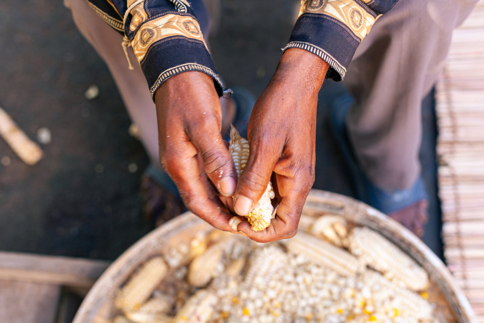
How much does the small corn cob at (240, 163) measure along its longest side? Give it in cm. -> roughly 10.0cm
